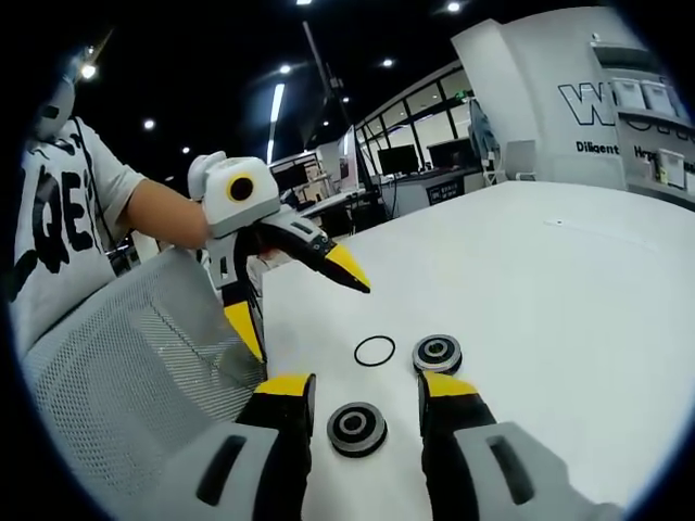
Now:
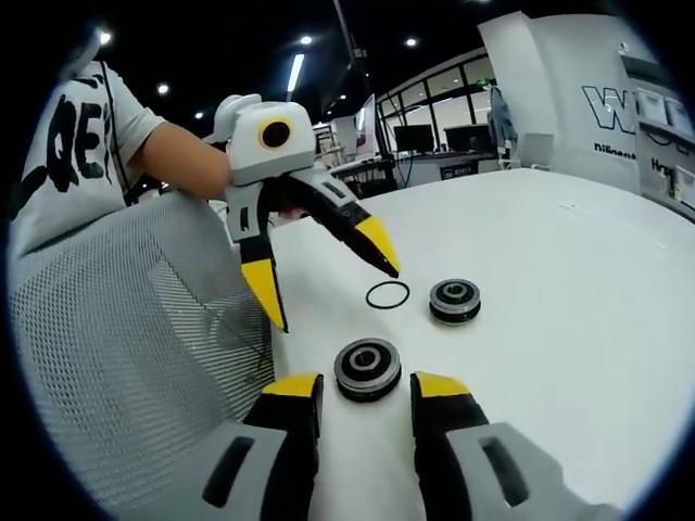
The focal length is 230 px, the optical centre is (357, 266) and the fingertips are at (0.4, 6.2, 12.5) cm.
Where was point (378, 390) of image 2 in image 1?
[366, 448]
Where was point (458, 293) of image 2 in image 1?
[439, 351]
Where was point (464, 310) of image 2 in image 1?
[446, 368]
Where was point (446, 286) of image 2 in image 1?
[428, 343]
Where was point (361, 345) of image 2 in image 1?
[349, 410]
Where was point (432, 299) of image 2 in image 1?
[415, 358]
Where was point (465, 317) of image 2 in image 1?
[448, 372]
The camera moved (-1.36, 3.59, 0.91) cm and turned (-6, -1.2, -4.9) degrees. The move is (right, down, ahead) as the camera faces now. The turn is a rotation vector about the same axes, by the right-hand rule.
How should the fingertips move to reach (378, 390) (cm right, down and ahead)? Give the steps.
In image 1: (366, 448)
Lens distortion: too large to triangulate
Depth by eye ≈ 11.7 cm
Right of the camera ≈ 1.2 cm
Down from the camera ≈ 7.1 cm
Offset = (right, down, depth) - fingertips = (1.2, 7.1, 11.7) - (0.4, 6.2, 12.5) = (0.8, 0.9, -0.8) cm
Between the fingers? yes
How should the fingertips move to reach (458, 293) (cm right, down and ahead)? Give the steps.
In image 1: (439, 351)
Lens distortion: too large to triangulate
Depth by eye ≈ 16.5 cm
Right of the camera ≈ 7.8 cm
Down from the camera ≈ 2.1 cm
Offset = (right, down, depth) - fingertips = (7.8, 2.1, 16.5) - (0.4, 6.2, 12.5) = (7.4, -4.1, 4.0) cm
Between the fingers? no
